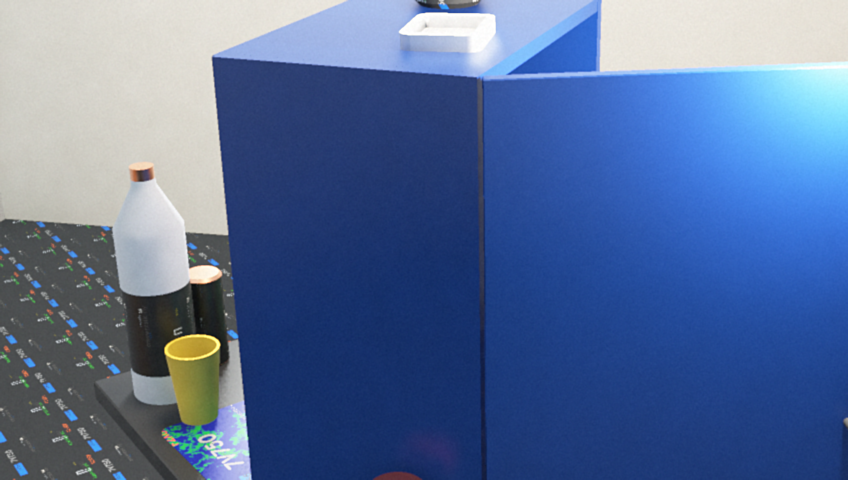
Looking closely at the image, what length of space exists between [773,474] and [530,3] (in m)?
0.527

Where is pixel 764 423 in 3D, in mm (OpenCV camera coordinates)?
(308, 166, 1082)

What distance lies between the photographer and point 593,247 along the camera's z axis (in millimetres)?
1011

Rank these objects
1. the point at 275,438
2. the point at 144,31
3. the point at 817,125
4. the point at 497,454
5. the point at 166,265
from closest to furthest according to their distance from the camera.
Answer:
the point at 817,125
the point at 497,454
the point at 275,438
the point at 166,265
the point at 144,31

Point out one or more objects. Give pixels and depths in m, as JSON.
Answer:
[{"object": "tray", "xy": [447, 25], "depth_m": 1.126}]

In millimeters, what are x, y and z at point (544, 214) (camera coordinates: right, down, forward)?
(100, -21, 998)

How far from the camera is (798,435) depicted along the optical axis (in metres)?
1.089

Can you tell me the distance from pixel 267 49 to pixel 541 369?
376mm

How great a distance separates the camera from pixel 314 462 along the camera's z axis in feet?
3.850

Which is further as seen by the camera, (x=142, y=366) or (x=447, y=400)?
(x=142, y=366)

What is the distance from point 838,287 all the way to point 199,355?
81.3 centimetres

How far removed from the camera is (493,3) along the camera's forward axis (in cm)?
124.9

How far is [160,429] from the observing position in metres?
1.494

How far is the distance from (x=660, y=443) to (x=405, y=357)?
24.4 cm

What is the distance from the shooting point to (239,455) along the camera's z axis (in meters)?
1.432

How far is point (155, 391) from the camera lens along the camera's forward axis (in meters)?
1.545

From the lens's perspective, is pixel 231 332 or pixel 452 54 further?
pixel 231 332

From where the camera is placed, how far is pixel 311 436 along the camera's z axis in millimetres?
1163
